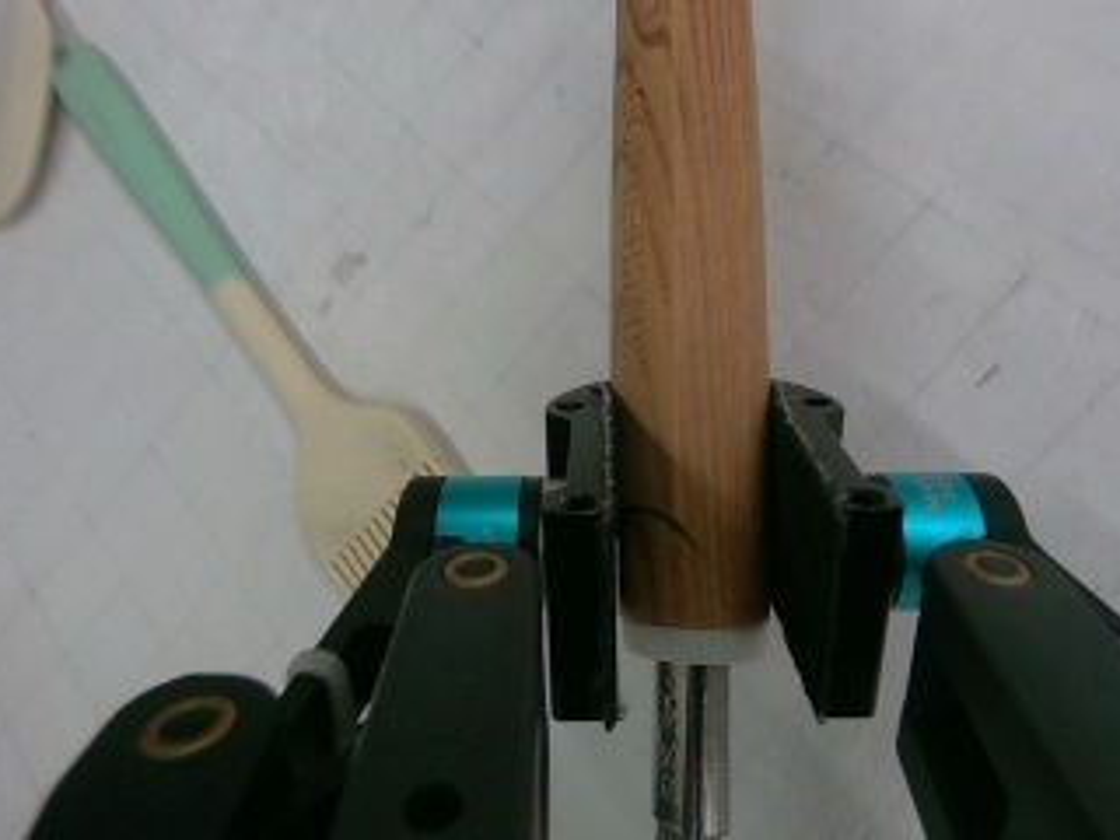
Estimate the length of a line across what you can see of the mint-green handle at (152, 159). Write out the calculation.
Physical span ≈ 1.4 cm
Endpoints: (124, 181), (169, 147)
Span in the image = √((169 − 124)² + (181 − 147)²) = 56 px
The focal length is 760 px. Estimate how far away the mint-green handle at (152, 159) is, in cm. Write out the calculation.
Depth = focal length × physical span / span in the image = 760 × 1.4 / 56 = 19.0 cm
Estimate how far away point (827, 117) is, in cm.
13.4
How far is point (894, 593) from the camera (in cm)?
7.3
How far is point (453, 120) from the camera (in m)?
0.16
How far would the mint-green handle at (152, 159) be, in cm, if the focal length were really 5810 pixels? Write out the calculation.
Depth = focal length × physical span / span in the image = 5810 × 1.4 / 56 = 145.2 cm
